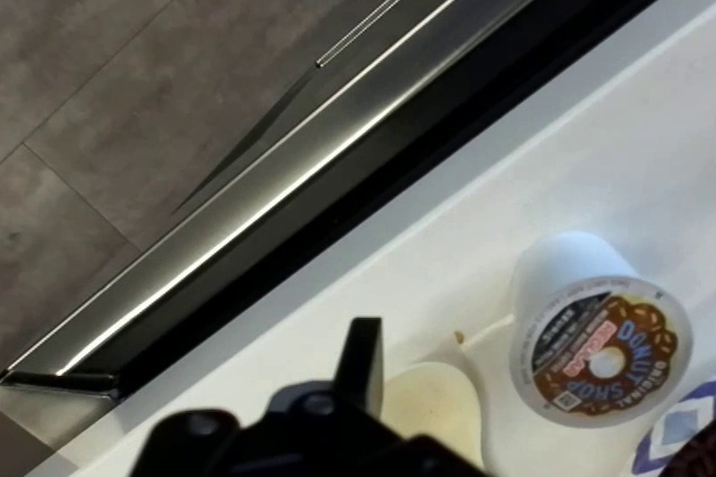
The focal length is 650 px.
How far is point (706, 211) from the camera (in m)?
0.210
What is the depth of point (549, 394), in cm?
18.3
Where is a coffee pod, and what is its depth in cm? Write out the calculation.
Location: (604, 333)
Edge pixels: (528, 405), (637, 274)
Size in the image = sqrt((637 - 528)**2 + (405 - 274)**2) = 170 px
Real size ~ 4.8 cm
Depth = focal length * real size / size in the image = 650 * 4.8 / 170 = 18.4 cm
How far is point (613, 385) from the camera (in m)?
0.180
